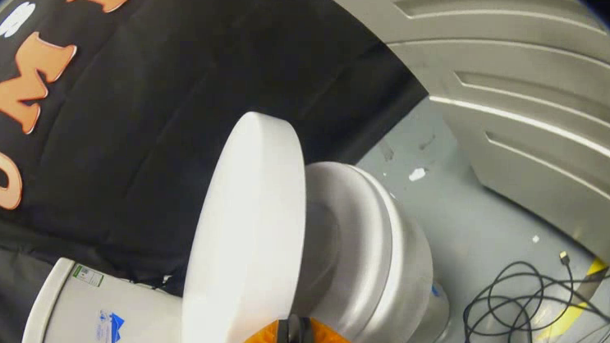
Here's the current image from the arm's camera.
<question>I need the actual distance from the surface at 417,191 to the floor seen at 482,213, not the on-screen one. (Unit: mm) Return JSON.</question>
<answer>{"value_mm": 217}</answer>
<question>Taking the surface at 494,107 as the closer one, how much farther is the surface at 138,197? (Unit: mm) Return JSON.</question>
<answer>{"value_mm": 603}</answer>
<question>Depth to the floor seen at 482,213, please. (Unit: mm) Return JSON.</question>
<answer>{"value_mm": 501}</answer>
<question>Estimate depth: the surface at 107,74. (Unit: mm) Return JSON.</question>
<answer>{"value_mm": 673}</answer>
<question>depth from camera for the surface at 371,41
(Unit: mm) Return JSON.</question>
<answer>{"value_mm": 895}</answer>
